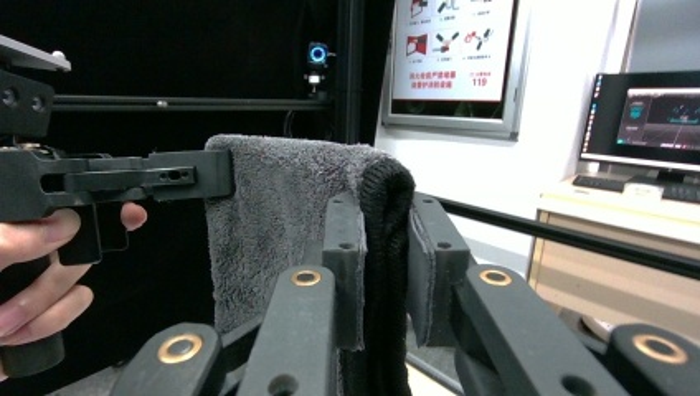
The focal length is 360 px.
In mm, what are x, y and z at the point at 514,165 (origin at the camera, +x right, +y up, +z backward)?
(607, 122, -1309)

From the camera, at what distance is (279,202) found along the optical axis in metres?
0.16

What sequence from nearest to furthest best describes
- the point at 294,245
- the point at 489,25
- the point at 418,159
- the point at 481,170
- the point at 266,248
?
1. the point at 294,245
2. the point at 266,248
3. the point at 489,25
4. the point at 481,170
5. the point at 418,159

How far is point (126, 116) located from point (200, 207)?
39.9cm

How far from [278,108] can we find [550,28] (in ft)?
3.22

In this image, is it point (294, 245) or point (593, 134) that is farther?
point (593, 134)

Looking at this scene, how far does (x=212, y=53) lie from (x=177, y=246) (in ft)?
2.21

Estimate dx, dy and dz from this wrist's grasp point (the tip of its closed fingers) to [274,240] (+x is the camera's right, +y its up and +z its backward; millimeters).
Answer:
(-43, -11, -51)

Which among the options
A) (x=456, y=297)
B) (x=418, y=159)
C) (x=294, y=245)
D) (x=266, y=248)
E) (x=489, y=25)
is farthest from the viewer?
(x=418, y=159)

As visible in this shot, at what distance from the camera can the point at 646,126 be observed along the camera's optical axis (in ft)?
4.40

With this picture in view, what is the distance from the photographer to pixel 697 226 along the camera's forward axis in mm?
979

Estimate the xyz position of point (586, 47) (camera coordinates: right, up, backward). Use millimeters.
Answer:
(899, 573, -1339)

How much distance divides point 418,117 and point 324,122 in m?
0.40

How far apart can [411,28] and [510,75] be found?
0.47 meters

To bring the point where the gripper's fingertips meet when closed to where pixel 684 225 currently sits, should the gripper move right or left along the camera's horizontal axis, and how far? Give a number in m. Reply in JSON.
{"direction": "right", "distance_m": 0.930}

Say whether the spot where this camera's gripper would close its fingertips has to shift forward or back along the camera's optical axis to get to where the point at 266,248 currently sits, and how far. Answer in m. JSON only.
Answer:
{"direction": "forward", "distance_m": 0.057}

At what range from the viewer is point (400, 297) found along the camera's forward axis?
0.09 meters

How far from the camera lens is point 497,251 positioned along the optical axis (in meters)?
1.42

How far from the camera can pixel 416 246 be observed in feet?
0.29

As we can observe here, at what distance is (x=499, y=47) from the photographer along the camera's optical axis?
1.25 m

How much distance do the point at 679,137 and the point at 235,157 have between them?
1.67 m

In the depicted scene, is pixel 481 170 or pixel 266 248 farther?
pixel 481 170

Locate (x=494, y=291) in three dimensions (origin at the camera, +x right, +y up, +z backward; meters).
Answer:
(0.027, -0.017, -0.066)

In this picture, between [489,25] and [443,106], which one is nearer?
[489,25]

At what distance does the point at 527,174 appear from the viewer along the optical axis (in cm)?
128.5

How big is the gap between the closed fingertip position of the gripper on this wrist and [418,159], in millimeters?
1522

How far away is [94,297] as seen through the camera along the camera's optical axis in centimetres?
112.7
